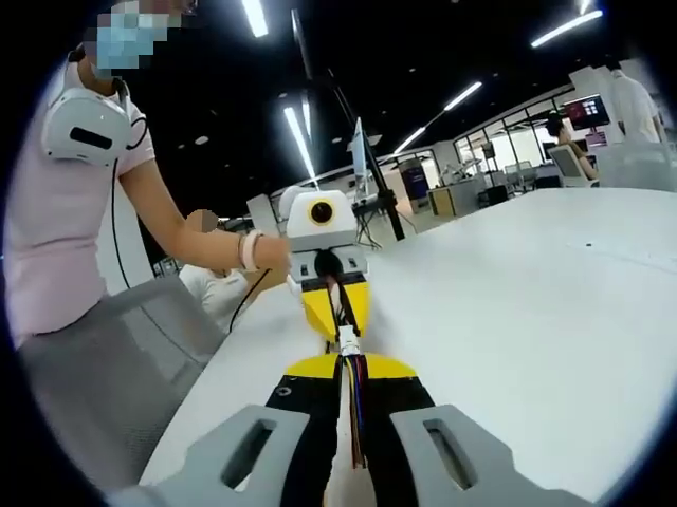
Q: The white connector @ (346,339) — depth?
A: About 13.8 centimeters
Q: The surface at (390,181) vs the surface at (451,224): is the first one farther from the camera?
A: Yes
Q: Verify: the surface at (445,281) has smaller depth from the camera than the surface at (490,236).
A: Yes
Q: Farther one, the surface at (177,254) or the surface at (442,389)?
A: The surface at (177,254)
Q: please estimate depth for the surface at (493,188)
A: About 363.5 centimeters
